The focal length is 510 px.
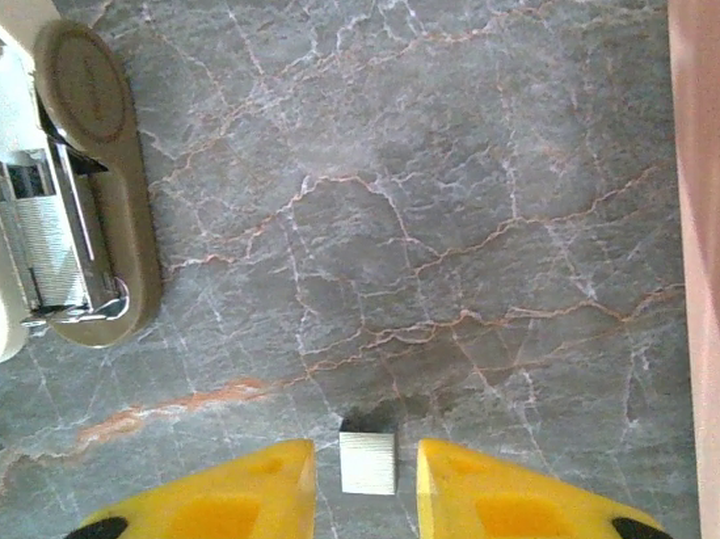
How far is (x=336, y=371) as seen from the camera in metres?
0.117

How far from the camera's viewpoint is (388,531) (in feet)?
0.400

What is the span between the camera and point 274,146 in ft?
0.363

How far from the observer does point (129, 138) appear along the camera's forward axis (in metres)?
0.110

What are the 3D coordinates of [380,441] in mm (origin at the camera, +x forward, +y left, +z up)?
(113, -5, -38)

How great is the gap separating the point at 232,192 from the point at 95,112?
1.20 inches

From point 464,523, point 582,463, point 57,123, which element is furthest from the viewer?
point 582,463

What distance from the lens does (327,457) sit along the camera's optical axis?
12.1cm

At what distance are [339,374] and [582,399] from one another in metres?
0.054

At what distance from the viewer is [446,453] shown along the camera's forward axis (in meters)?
0.082

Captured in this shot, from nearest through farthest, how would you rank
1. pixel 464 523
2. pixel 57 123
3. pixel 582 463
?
pixel 464 523
pixel 57 123
pixel 582 463

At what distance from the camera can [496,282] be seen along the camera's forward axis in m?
0.109

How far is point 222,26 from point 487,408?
10.0 cm

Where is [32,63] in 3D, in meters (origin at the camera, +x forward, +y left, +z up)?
(0.090, 0.057, 0.036)

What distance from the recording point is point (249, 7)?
0.350 feet

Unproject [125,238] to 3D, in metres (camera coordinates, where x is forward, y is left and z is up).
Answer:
(0.110, 0.050, 0.007)

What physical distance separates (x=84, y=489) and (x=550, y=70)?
149 millimetres

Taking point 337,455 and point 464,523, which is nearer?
point 464,523

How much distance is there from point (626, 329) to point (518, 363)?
2.3 cm

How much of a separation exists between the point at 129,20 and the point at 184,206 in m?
0.041

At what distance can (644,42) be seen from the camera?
0.097m
